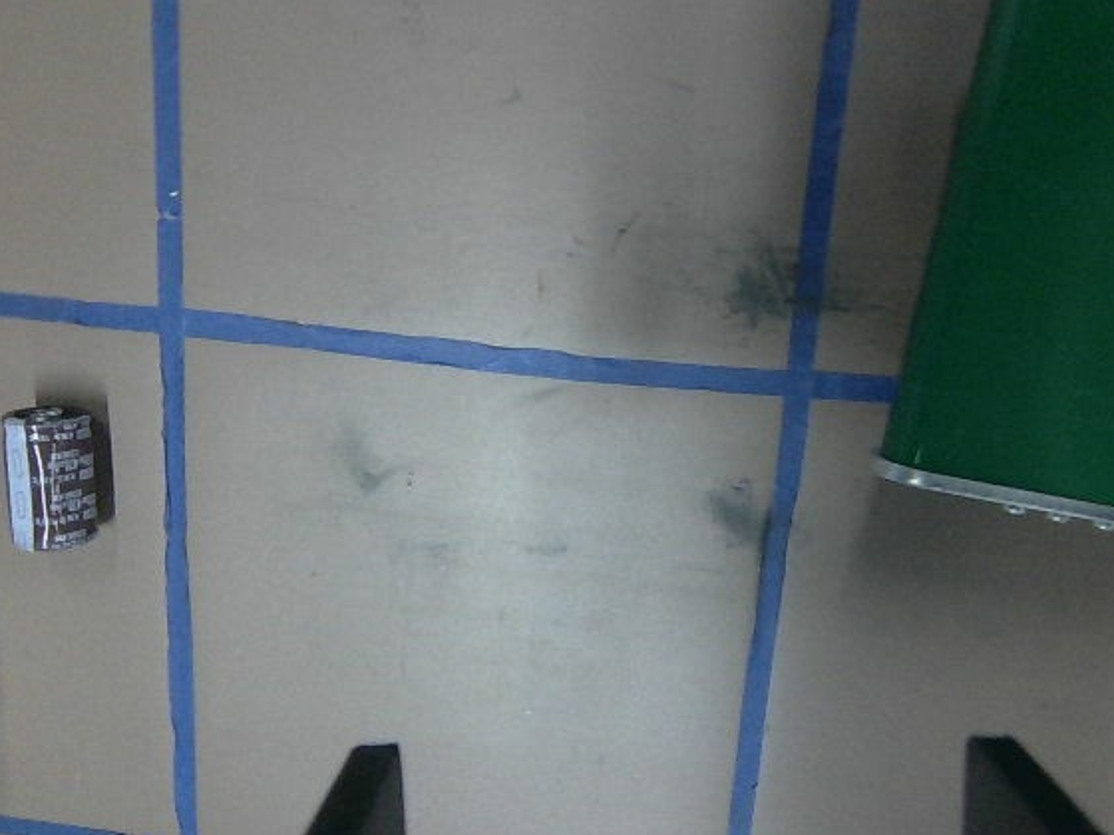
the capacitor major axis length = 5.4cm
